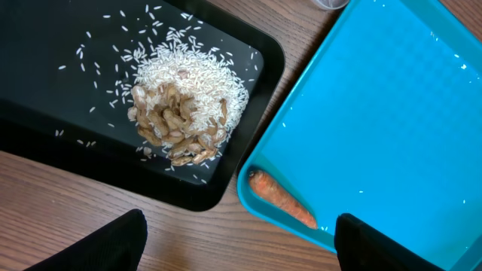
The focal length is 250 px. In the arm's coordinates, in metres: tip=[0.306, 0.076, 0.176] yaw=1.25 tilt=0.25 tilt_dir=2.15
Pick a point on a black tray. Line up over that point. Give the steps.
Black tray: at (49, 97)
Going straight down, the gripper lands at: (215, 127)
Offset right in the image ≈ -0.161 m
Offset up in the image ≈ 0.031 m
Image right, in the arm's axes = (cos(yaw), sin(yaw)) = (cos(1.25), sin(1.25)) = (0.315, 0.949)
Image up, in the arm's axes = (-sin(yaw), cos(yaw)) = (-0.949, 0.315)
Move = offset right × image right + offset up × image up = -0.161 × (0.315, 0.949) + 0.031 × (-0.949, 0.315) = (-0.080, -0.143) m
Goal = tip + move = (0.306, 0.076) + (-0.080, -0.143) = (0.226, -0.067) m
Length of the move = √((-0.080)² + (-0.143)²) = 0.164 m
Lined up before the move (within 0.02 m)? 0.164 ≥ 0.02, so no
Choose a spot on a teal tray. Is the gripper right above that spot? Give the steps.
Teal tray: at (369, 147)
Going straight down, the gripper lands at: (215, 127)
Offset right in the image ≈ 0.191 m
Offset up in the image ≈ -0.032 m
Image right, in the arm's axes = (cos(yaw), sin(yaw)) = (cos(1.25), sin(1.25)) = (0.315, 0.949)
Image up, in the arm's axes = (-sin(yaw), cos(yaw)) = (-0.949, 0.315)
Move = offset right × image right + offset up × image up = 0.191 × (0.315, 0.949) + (-0.032) × (-0.949, 0.315) = (0.091, 0.171) m
Goal = tip + move = (0.306, 0.076) + (0.091, 0.171) = (0.397, 0.247) m
Length of the move = √(0.091² + 0.171²) = 0.194 m
Lined up (within 0.02 m)? 0.194 ≥ 0.02, so no
